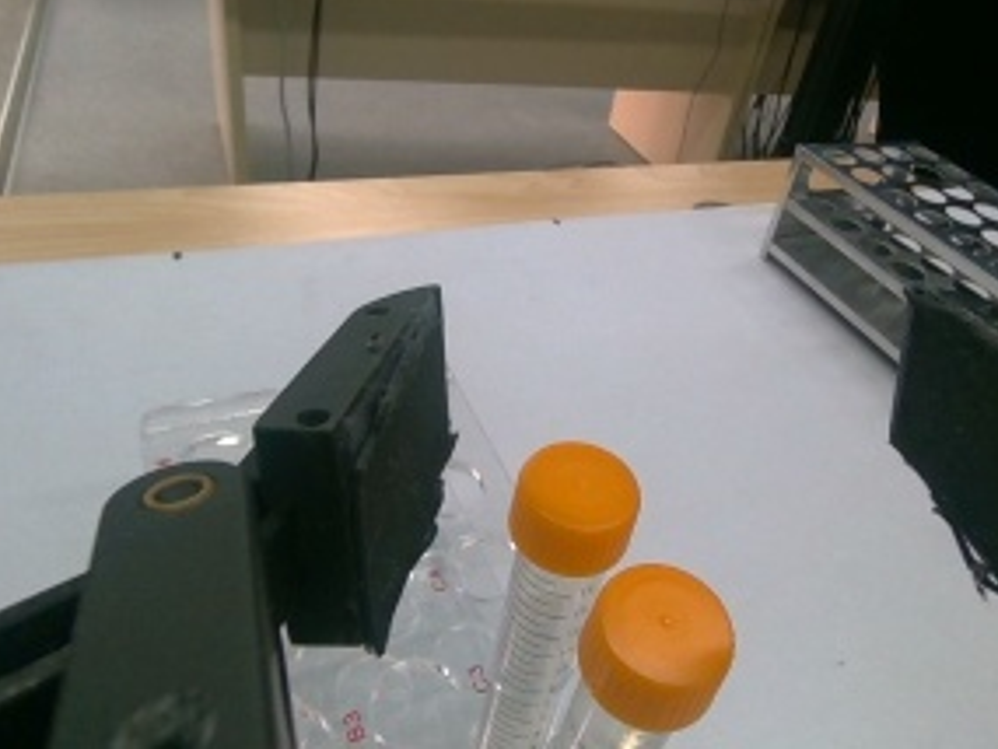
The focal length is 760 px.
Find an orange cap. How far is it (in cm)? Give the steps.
Position in the image: (660, 631)
Endpoints: (592, 616), (724, 682)
Apparent size = √((724 − 592)² + (682 − 616)²) = 148 px
Real size ≈ 2.0 cm
Distance = focal length × real size / apparent size = 760 × 2.0 / 148 = 10.3 cm
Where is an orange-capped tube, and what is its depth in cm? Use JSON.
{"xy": [576, 495], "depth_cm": 12.3}
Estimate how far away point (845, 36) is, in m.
1.431
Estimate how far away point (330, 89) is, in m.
2.243
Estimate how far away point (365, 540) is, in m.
0.073
